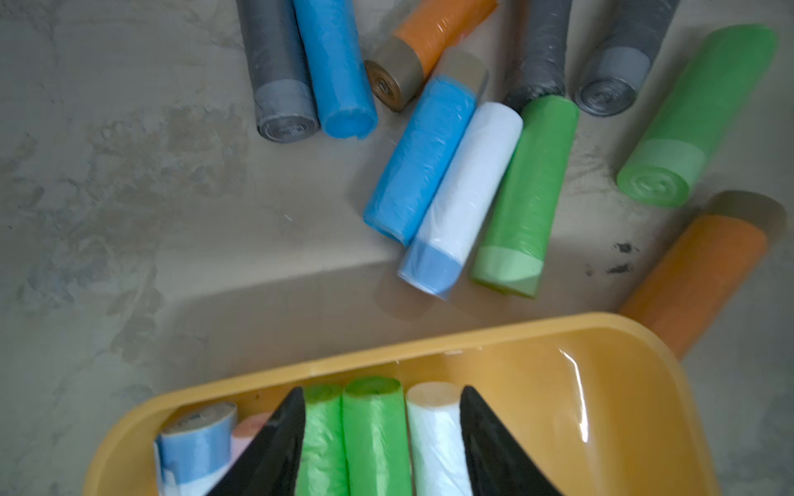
From the camera's view, which of left or right makes the statement 'the blue roll at pixel [418, 158] lies to the ___ of the light green roll at pixel [695, 116]' untrue? Answer in JSON.
Answer:
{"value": "right"}
Is the light green roll at pixel [695, 116] closer to the image's left edge than to its right edge? Answer in JSON.
Answer:
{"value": "no"}
If the image were mirrored left to right before planning, on which side, right or left, would the storage box at pixel [623, 387] appear? Answer in JSON.
Answer:
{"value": "left"}
